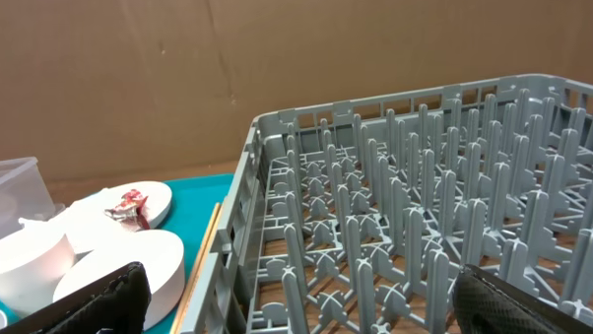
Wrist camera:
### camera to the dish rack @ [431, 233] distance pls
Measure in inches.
~13.5 inches.

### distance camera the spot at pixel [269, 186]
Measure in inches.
~19.2 inches.

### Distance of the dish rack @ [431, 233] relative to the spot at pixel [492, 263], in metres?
~0.061 metres.

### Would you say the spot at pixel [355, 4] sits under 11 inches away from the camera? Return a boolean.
False

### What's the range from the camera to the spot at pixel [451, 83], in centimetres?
~56.6 centimetres.

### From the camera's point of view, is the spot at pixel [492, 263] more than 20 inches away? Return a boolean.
False

